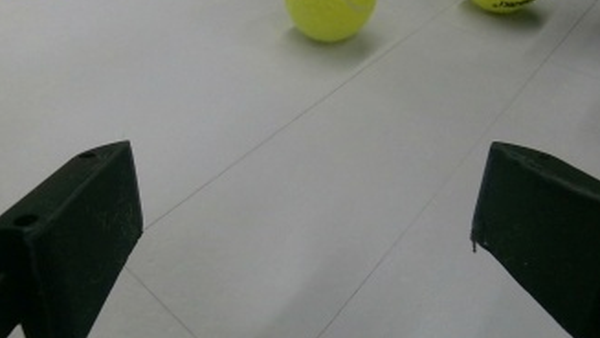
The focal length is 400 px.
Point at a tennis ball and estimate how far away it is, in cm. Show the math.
Pixel: (329, 0)
Endpoints: (288, 9), (371, 9)
Size in the image = 371 - 288 = 83 px
Actual size ~ 5.6 cm
Distance from the camera = focal length * actual size / size in the image = 400 * 5.6 / 83 = 27.0 cm
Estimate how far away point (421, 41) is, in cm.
30.7
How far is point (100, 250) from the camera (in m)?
0.081
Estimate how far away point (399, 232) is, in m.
0.188
